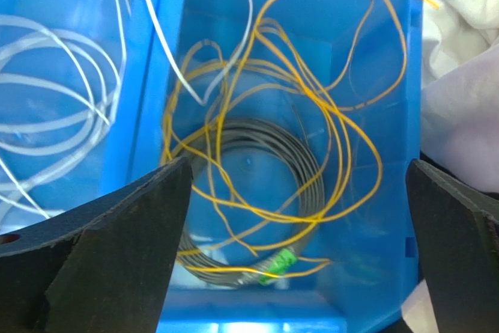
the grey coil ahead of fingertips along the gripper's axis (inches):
4.0
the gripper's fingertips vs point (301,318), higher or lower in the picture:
higher
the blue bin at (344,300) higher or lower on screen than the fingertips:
lower
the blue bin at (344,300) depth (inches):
10.1
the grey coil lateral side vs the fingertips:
left
